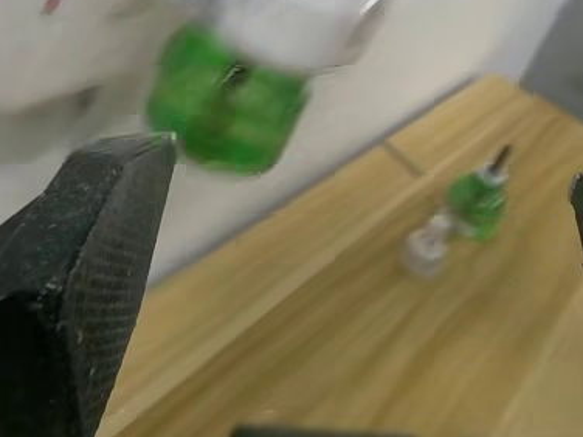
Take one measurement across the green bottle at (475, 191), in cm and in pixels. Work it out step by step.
Actual span ≈ 4.4 cm
Endpoints: (449, 189), (506, 194)
Span in pixels = √((506 - 449)² + (194 - 189)²) = 57 px
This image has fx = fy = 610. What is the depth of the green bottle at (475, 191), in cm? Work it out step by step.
Distance = focal length × actual span / span in pixels = 610 × 4.4 / 57 = 47.1 cm
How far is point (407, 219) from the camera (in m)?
0.428
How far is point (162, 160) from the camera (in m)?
0.095
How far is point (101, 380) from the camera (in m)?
0.073
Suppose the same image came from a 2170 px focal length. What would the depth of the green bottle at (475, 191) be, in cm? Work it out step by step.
Distance = focal length × actual span / span in pixels = 2170 × 4.4 / 57 = 167.5 cm
